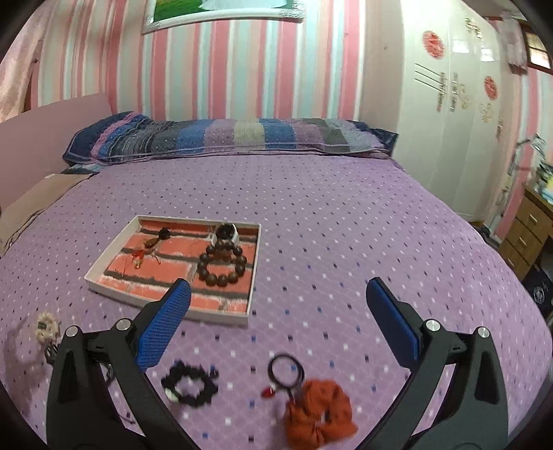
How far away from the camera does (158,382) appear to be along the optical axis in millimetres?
191

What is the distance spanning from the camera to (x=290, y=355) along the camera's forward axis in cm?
25.2

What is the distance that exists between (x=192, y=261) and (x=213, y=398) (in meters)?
0.275

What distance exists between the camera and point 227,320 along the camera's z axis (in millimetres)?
286

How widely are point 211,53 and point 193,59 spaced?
0.522 ft

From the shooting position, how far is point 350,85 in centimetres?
146.6

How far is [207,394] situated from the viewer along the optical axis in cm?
18.4

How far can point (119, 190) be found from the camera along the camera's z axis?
69.6cm

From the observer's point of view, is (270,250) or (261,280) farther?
(270,250)

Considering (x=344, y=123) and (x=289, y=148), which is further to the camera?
(x=344, y=123)

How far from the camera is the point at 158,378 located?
197mm

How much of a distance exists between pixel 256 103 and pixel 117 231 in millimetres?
1469

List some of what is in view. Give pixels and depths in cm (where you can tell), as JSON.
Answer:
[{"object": "orange scrunchie", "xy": [318, 415]}, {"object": "pale bangle", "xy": [226, 233]}, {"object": "wooden bead bracelet", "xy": [223, 264]}, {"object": "red charm", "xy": [268, 393], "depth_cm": 19.6}, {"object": "black scrunchie", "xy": [190, 383], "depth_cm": 20.3}]

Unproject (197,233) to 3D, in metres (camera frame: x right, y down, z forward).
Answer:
(-0.189, 0.031, 0.494)

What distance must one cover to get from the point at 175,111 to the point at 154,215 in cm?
140.7

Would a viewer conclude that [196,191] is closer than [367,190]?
Yes

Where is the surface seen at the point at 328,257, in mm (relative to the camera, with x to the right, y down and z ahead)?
(112, 78, 442)

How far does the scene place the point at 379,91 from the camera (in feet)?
4.033
